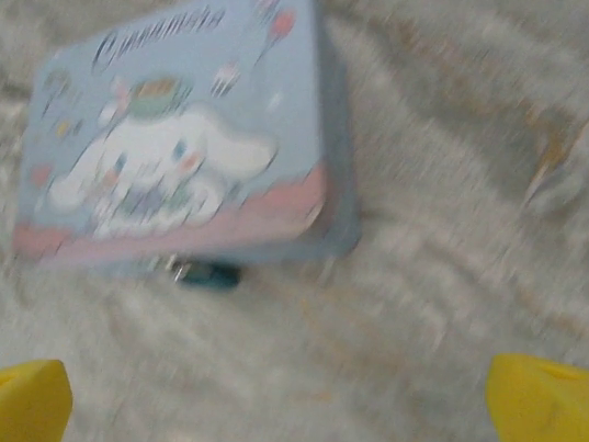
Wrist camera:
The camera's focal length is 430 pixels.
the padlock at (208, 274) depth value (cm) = 22.6
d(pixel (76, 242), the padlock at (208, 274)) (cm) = 6.8
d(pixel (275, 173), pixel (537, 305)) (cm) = 13.2
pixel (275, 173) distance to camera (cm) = 17.3
